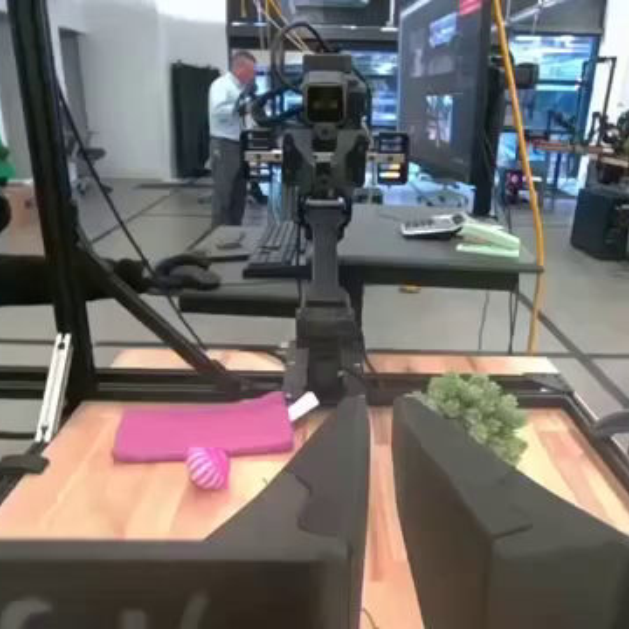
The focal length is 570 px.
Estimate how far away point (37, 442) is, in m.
0.727
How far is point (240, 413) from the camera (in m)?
0.792
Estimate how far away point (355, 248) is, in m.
1.124
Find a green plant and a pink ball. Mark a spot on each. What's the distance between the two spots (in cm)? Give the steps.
Green plant: pixel (467, 399), depth: about 61.0 cm
Pink ball: pixel (207, 460), depth: about 65.0 cm
Difference in the image plane: about 30.0 cm
Depth difference = 65.0 - 61.0 = 4.0 cm
Distance = sqrt(difference in the image plane^2 + depth difference^2) = sqrt(30.0^2 + 4.0^2) = 30.3 cm
